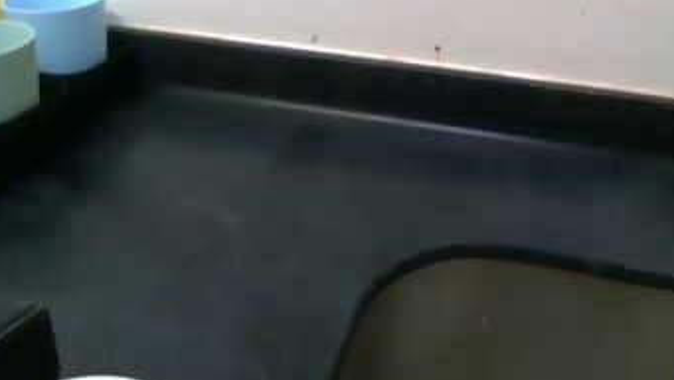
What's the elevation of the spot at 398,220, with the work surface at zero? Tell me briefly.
Relative to the work surface, the height of the spot at 398,220 is 0.0 centimetres.
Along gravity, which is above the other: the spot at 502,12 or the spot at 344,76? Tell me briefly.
The one that's higher is the spot at 502,12.
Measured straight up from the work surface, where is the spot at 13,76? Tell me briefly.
The spot at 13,76 is 6.8 centimetres above the work surface.
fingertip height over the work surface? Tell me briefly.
The fingertips are 16.5 centimetres off the work surface.
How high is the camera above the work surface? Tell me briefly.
The lens's height over the work surface is 24.2 centimetres.
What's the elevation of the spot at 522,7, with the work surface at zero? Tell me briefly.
Relative to the work surface, the height of the spot at 522,7 is 9.5 centimetres.
